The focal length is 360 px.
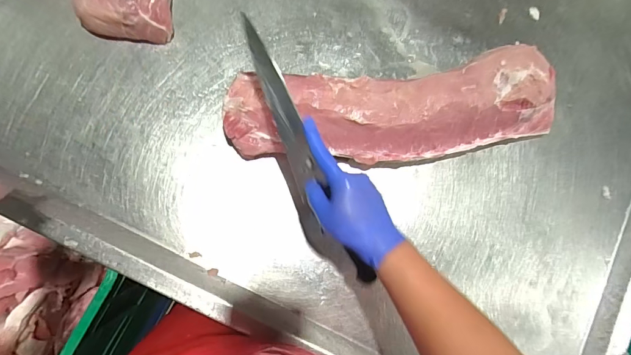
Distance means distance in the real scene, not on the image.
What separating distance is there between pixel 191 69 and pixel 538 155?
1.850ft

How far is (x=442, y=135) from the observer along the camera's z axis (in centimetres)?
53.8

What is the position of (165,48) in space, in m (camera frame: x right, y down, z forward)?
(-0.227, -0.195, 0.550)

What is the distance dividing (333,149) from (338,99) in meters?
0.069

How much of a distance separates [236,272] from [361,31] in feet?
1.383

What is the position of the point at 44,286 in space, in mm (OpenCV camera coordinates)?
(-483, 194, 648)

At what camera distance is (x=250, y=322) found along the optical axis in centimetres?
47.8

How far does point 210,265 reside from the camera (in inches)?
20.16

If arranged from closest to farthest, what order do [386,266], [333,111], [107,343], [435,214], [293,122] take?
1. [386,266]
2. [293,122]
3. [333,111]
4. [435,214]
5. [107,343]

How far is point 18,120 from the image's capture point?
1.660 ft

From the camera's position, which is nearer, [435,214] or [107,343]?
[435,214]

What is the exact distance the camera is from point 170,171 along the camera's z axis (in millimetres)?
522

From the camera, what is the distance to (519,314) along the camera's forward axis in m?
0.561

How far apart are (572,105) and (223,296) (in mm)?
624

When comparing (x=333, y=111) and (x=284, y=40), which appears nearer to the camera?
(x=333, y=111)

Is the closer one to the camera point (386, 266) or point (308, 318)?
point (386, 266)

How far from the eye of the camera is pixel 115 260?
0.473 m

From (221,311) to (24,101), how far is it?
0.404m

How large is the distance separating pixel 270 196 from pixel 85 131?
277 millimetres

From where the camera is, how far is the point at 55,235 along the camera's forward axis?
1.545 feet

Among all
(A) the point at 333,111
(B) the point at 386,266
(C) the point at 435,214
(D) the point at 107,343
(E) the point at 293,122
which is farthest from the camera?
(D) the point at 107,343

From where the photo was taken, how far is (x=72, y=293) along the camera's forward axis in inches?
28.24

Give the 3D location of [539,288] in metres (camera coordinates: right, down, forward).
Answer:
(0.349, 0.173, 0.568)
